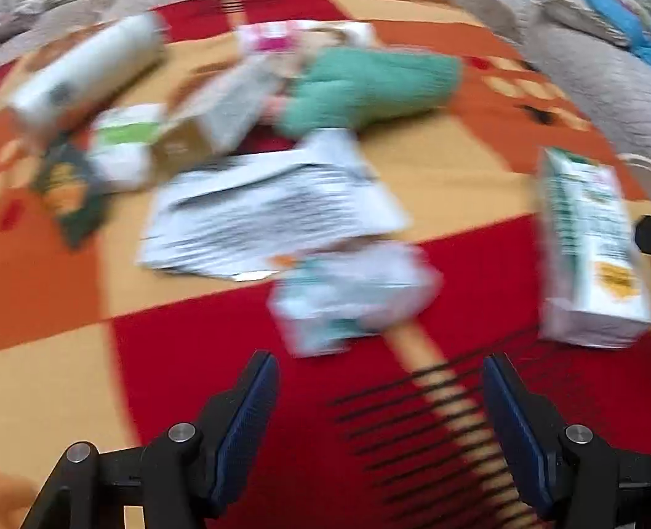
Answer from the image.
Estimate the camera's range to the spot at pixel (371, 407). (Unit: cm)
14.9
Estimate the camera's range to the spot at pixel (597, 226). (Unit: cm)
15.6
Estimate the camera's range to the spot at pixel (433, 162). (Unit: cm)
23.3
Estimate the camera's range to the spot at pixel (96, 352). (Unit: cm)
16.1
Estimate the camera's range to the spot at pixel (202, 164). (Unit: cm)
20.4
